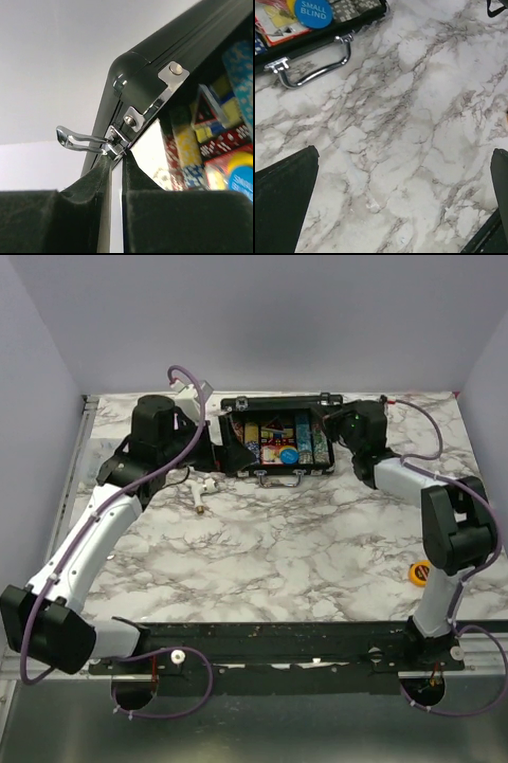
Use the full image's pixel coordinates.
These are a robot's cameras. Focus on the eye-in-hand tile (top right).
The red card box located at (x=266, y=10) is positioned to the gripper's left.
From the lens, the red card box located at (x=266, y=10) is about 367 millimeters away.
